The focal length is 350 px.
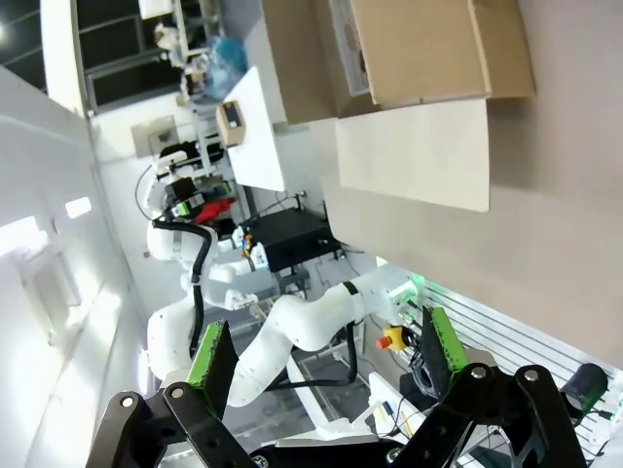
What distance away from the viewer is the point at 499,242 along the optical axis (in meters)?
0.484

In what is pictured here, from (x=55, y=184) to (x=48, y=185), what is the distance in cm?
24.2

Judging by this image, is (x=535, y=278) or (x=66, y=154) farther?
(x=66, y=154)

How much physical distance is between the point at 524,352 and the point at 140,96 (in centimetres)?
576.8

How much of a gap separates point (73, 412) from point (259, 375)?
216.6cm

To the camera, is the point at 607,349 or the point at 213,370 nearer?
the point at 213,370

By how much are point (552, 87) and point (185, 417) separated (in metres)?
0.455

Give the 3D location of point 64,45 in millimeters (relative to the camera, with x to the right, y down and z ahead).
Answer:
(-3868, -3065, 3975)

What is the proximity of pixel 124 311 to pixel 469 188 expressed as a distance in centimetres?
480.0

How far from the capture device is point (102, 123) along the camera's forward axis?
4648 millimetres

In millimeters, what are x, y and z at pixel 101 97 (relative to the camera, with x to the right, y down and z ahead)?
(-3283, -2253, 4557)

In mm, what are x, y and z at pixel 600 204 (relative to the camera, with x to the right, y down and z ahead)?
(330, -42, 310)

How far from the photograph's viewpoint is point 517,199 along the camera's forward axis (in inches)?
16.94

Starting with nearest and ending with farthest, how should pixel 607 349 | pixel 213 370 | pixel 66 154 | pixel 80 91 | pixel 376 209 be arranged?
pixel 213 370
pixel 607 349
pixel 376 209
pixel 66 154
pixel 80 91

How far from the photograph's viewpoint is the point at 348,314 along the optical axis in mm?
898

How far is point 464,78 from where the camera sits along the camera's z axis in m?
0.313

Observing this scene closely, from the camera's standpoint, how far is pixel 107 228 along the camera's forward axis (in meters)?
4.598

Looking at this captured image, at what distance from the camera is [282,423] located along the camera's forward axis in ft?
11.707

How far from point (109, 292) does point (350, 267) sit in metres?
3.041

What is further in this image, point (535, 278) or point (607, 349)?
point (535, 278)

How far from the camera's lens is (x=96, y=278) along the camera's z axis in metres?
3.604

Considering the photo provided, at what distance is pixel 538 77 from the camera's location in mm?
332

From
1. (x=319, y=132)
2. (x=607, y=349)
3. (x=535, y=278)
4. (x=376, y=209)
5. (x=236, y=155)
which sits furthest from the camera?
(x=236, y=155)
